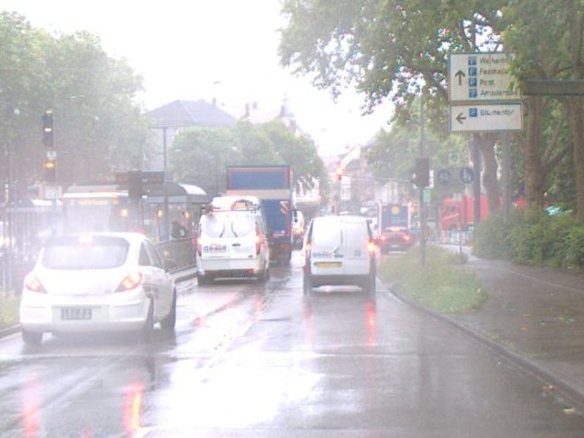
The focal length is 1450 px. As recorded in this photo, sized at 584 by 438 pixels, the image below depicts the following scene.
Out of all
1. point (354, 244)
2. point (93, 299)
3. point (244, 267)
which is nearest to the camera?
point (93, 299)

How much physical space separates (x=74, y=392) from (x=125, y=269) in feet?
5.29

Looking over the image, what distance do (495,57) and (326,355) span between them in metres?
8.27

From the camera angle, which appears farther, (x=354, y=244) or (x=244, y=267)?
(x=244, y=267)

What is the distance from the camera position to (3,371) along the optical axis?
20820 mm

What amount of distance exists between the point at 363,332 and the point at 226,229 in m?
8.41

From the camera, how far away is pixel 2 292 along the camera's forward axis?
21.1m

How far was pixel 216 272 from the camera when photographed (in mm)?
41391

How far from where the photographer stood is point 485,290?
29828 millimetres

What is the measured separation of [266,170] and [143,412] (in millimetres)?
39316

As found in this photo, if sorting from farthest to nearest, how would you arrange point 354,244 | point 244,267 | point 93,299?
point 244,267 > point 354,244 > point 93,299

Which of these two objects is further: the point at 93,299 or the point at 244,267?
the point at 244,267

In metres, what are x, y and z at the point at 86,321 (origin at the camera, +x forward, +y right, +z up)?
(18.58, -2.60, -1.24)

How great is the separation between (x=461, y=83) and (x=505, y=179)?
22843 millimetres

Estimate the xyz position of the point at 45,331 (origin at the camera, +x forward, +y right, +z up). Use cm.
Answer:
(1871, -314, -137)

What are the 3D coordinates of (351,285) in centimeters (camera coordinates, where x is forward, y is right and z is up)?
(3434, 140, -152)

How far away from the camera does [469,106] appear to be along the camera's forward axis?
35843 mm

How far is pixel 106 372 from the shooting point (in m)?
18.6

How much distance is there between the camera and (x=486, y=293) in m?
28.6

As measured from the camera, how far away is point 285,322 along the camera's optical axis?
57.7m

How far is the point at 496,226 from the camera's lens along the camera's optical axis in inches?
2325

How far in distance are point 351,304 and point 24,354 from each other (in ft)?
53.6
